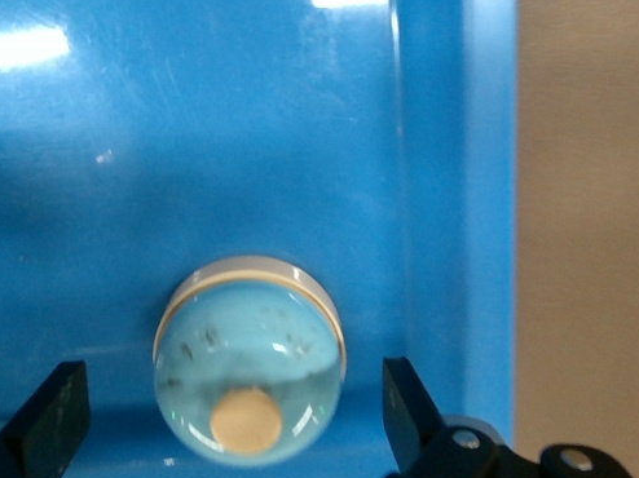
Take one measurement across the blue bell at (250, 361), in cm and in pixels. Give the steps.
True size ≈ 6.2 cm
Endpoints: (250, 256), (250, 467)
Apparent size = 467 - 256 = 211 px
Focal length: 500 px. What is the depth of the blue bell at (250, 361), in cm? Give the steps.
Distance from the camera = focal length × true size / apparent size = 500 × 6.2 / 211 = 14.7 cm
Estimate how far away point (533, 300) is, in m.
0.176
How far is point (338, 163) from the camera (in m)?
0.163
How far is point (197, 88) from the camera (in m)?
0.159
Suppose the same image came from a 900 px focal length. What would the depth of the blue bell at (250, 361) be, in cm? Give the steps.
Distance from the camera = focal length × true size / apparent size = 900 × 6.2 / 211 = 26.4 cm
